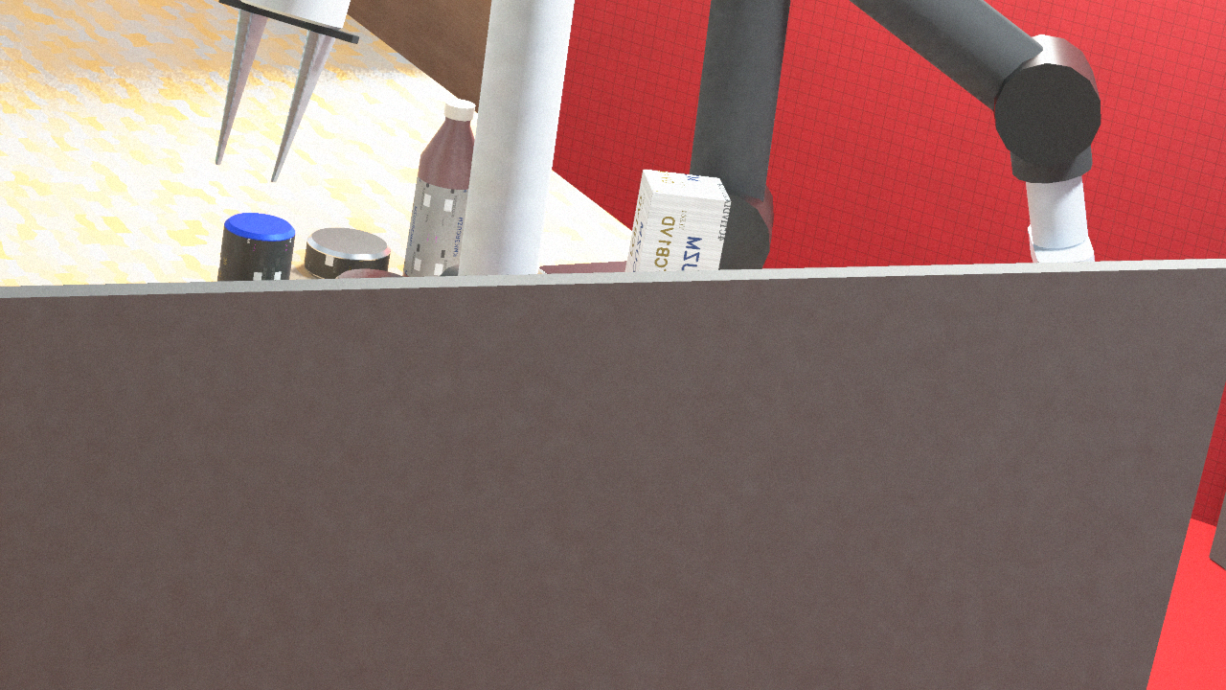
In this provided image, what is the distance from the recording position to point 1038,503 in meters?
2.389

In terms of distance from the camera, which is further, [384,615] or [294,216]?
[294,216]

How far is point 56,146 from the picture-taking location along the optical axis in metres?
3.213

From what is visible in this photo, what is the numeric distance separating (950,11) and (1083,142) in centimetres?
17.4

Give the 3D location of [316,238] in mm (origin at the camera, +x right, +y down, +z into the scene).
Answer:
(-299, -108, 2970)

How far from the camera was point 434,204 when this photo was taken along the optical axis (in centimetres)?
293.1

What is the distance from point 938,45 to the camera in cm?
274.6

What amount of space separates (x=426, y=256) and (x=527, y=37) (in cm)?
49.2

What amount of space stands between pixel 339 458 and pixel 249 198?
1.143 meters

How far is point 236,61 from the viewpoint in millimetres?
2229

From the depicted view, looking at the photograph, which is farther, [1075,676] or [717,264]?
[717,264]

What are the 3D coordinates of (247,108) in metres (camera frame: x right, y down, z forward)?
(-0.428, -0.277, 3.453)

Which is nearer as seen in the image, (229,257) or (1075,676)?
(1075,676)

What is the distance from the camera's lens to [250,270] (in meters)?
2.704

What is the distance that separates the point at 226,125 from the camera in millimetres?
2240

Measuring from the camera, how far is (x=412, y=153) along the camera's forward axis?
339.7 cm

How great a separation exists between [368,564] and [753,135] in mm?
846
